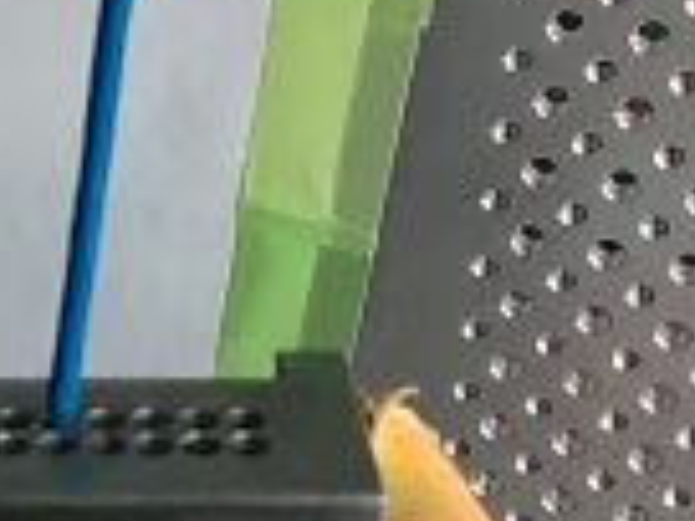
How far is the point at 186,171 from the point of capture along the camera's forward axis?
445 millimetres

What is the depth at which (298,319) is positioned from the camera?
0.455m

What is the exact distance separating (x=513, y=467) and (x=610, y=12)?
0.138 meters

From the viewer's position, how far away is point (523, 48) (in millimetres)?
406

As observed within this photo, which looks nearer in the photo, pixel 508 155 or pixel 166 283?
pixel 508 155

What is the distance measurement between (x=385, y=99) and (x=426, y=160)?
0.020 m

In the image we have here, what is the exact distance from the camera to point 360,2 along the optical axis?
409 mm

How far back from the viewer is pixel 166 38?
42.7 centimetres

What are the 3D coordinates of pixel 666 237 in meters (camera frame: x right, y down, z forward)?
(0.081, -0.006, 0.420)

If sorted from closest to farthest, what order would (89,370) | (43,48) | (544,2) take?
1. (544,2)
2. (43,48)
3. (89,370)

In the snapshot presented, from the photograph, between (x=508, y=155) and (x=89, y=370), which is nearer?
(x=508, y=155)

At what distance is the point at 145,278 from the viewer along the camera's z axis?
0.465 meters

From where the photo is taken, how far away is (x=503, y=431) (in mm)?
459

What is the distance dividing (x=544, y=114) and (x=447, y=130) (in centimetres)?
2.5

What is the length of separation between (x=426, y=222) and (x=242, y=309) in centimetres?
6.3

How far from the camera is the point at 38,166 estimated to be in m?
0.460

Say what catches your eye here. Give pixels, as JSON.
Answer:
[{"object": "cable", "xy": [114, 28]}, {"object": "grey connector", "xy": [104, 482]}]

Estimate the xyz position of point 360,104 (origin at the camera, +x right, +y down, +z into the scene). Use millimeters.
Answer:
(3, -42, 421)
